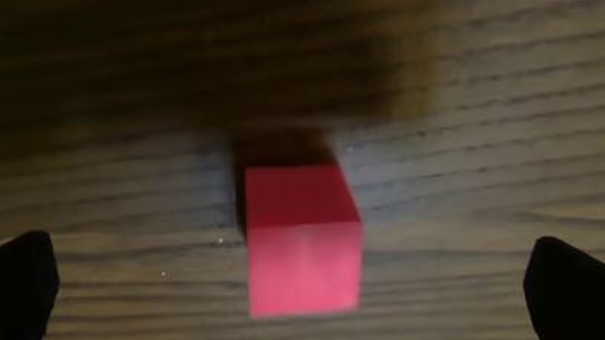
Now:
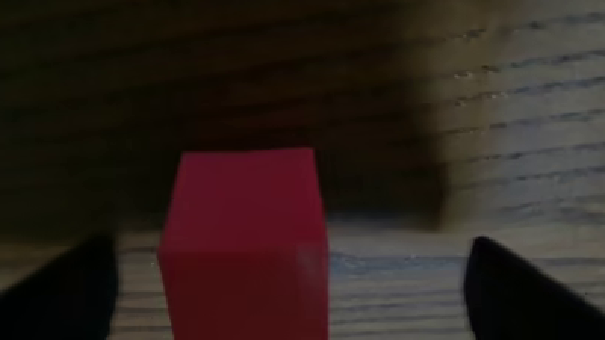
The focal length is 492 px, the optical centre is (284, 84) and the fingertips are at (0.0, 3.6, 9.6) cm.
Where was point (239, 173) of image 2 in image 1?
[289, 180]
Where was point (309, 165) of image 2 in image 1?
[340, 175]
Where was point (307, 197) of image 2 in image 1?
[343, 194]
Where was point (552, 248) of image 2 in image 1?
[506, 243]
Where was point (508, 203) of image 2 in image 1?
[478, 207]
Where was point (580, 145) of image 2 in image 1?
[526, 163]
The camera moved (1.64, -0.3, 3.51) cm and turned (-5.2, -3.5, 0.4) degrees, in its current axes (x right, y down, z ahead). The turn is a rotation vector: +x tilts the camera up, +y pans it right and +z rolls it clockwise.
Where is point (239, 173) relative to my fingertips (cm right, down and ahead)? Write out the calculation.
In image 1: (289, 180)
Lens distortion: small
Without the rotation = (289, 180) rotated by (5.2, 3.5, -0.4) degrees = (319, 134)
Disparity in x = 319 − 239 = 80 px
Pixels from centre = 319 − 284 = 35 px
Depth = (focal length × move right − pixels from centre × move ahead) / disparity = (492 × 1.64 − 35 × 3.51) / 80 = (806.88 − 122.85) / 80 = 684.03 / 80 = 8.6 cm
Right of the camera = (x − centre x) × depth / focal length = (239 − 284) × 8.6 / 492 = -0.8 cm
Down from the camera = (y − centre y) × depth / focal length = (173 − 84) × 8.6 / 492 = 1.6 cm
From the fingertips = (right, down, depth) − fingertips = (-0.8, 1.6, 8.6) − (0.0, 3.6, 9.6) = (-0.8, -2.0, -1.0) cm
Would closing now pinch that exact spot? no
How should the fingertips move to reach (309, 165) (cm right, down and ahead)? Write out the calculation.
In image 1: (340, 175)
Lens distortion: small
Without the rotation = (340, 175) rotated by (5.2, 3.5, -0.4) degrees = (370, 130)
Disparity in x = 370 − 309 = 61 px
Pixels from centre = 370 − 284 = 86 px
Depth = (focal length × move right − pixels from centre × move ahead) / disparity = (492 × 1.64 − 86 × 3.51) / 61 = (806.88 − 301.86) / 61 = 505.02 / 61 = 8.3 cm
Right of the camera = (x − centre x) × depth / focal length = (309 − 284) × 8.3 / 492 = 0.4 cm
Down from the camera = (y − centre y) × depth / focal length = (165 − 84) × 8.3 / 492 = 1.4 cm
From the fingertips = (right, down, depth) − fingertips = (0.4, 1.4, 8.3) − (0.0, 3.6, 9.6) = (0.4, -2.2, -1.3) cm
Would closing now pinch that exact spot? no
